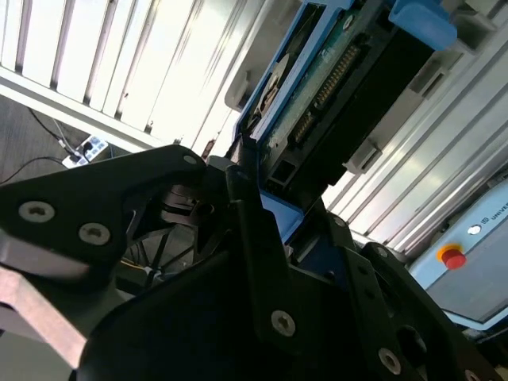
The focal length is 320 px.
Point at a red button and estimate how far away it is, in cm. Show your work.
Pixel: (454, 259)
Edge pixels: (448, 250), (459, 267)
Apparent size = sqrt((459 - 448)^2 + (267 - 250)^2) = 20 px
Actual size ≈ 2.9 cm
Distance from the camera = focal length * actual size / apparent size = 320 * 2.9 / 20 = 46.4 cm
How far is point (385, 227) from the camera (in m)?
0.489
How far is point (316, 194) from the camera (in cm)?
12.7
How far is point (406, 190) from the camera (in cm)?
45.6
